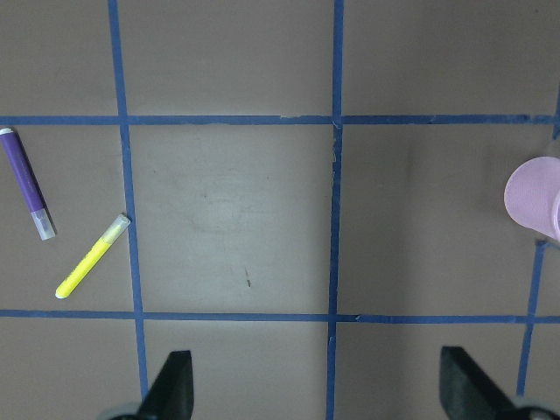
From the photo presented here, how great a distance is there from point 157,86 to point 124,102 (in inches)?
1.68

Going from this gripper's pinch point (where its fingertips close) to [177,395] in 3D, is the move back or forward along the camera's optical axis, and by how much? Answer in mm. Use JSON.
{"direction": "back", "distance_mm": 37}

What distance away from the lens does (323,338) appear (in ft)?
1.668

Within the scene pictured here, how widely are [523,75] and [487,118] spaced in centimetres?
5.6

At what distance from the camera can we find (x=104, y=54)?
444mm

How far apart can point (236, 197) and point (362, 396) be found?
12.01 inches

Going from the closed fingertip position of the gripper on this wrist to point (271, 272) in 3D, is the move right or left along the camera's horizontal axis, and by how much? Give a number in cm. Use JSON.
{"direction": "left", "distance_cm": 2.5}

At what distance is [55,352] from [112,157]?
27.0 cm

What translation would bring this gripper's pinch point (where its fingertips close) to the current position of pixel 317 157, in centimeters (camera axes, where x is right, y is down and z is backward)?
(2.7, -11.9, -30.0)

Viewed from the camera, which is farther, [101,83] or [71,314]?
[71,314]

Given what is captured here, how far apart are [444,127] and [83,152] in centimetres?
41.0

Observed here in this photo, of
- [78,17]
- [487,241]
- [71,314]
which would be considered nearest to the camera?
[78,17]

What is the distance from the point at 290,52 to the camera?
1.435 ft

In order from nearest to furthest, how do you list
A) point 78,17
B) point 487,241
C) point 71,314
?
point 78,17
point 487,241
point 71,314

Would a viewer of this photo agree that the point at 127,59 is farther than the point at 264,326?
No

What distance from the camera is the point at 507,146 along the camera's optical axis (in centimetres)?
45.1

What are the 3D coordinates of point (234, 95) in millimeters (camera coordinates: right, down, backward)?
(-52, -128, -449)

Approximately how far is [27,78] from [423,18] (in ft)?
1.434

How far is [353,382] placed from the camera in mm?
521

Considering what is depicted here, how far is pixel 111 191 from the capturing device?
0.477 meters

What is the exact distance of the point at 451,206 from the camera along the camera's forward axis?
1.535 feet

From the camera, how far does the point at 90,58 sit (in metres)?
0.446

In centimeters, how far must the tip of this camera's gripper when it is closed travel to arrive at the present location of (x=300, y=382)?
39.8

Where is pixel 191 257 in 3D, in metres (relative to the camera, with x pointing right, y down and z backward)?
(-0.110, 0.056, -0.491)

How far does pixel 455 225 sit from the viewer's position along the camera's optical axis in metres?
0.472

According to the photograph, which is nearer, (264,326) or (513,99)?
(513,99)

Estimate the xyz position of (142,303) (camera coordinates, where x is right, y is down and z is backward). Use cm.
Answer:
(-17.5, 11.4, -50.6)
